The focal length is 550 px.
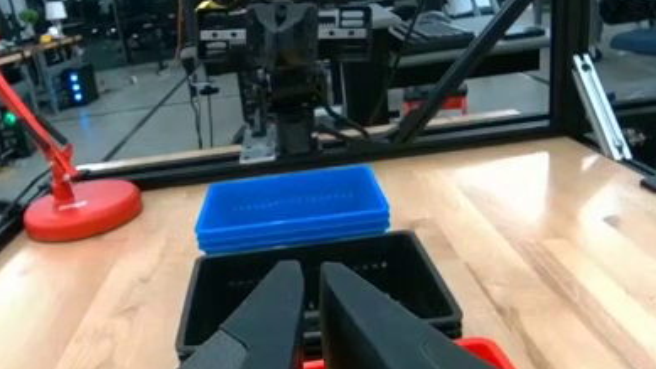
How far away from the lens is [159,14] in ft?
14.79

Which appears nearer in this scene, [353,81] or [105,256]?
[105,256]

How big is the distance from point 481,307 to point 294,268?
1.127 ft

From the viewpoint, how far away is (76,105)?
468.4cm

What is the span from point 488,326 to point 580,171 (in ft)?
1.07

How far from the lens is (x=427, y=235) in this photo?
534 millimetres

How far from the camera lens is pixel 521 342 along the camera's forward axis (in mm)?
374

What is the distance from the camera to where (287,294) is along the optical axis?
0.285 feet

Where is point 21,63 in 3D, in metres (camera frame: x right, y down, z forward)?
(-2.479, -0.986, 4.140)

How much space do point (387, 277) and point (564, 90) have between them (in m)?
0.48

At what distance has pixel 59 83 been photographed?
438.0 cm

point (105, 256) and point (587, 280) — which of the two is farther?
point (105, 256)

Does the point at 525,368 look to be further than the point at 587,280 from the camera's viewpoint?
No

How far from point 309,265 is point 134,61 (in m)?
4.65

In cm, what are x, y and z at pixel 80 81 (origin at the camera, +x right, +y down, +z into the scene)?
(-212.7, -88.5, 446.5)

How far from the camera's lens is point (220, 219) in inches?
19.44

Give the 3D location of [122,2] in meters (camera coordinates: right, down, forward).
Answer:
(-1.730, -1.532, 4.425)

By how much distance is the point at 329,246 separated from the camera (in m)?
0.39

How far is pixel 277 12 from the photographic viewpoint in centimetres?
55.4

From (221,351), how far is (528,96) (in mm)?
1158

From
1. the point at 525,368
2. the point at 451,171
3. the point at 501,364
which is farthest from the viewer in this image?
the point at 451,171

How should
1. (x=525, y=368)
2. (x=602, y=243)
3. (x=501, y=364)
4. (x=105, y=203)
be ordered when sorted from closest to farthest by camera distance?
(x=501, y=364)
(x=525, y=368)
(x=602, y=243)
(x=105, y=203)

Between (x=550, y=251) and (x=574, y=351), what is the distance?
0.446 ft
